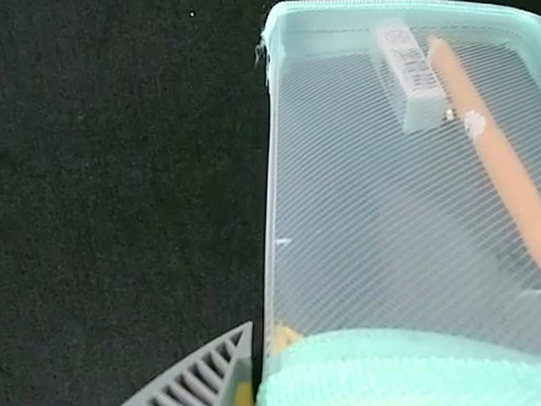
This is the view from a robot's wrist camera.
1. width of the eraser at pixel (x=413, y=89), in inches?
I'd put it at 0.7 in.
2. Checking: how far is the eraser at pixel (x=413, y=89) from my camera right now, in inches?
Maybe 7.9 in.
